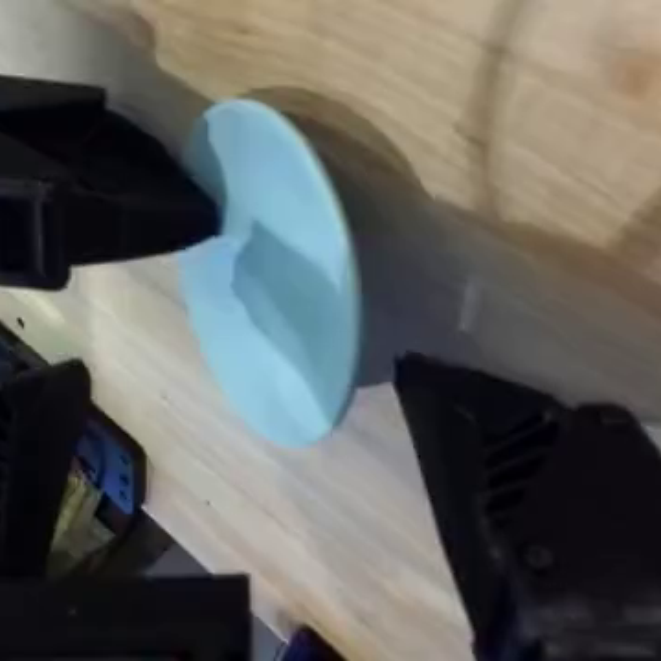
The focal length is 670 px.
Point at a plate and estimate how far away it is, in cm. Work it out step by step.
Position in the image: (289, 340)
Edge pixels: (227, 99), (308, 442)
Apparent size = √((308 − 227)² + (442 − 99)²) = 352 px
Physical size ≈ 11.1 cm
Distance from the camera = focal length × physical size / apparent size = 670 × 11.1 / 352 = 21.1 cm
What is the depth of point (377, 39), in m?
0.180
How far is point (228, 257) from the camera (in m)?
0.244
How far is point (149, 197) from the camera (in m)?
0.219
